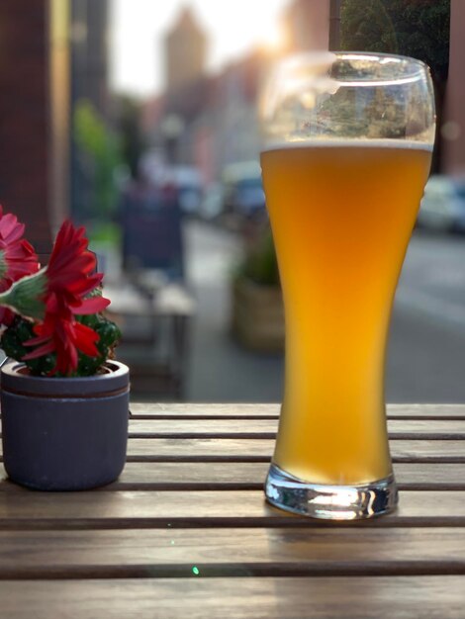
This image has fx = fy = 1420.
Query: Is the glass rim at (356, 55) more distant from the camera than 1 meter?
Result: no
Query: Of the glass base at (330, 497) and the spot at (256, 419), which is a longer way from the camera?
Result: the spot at (256, 419)
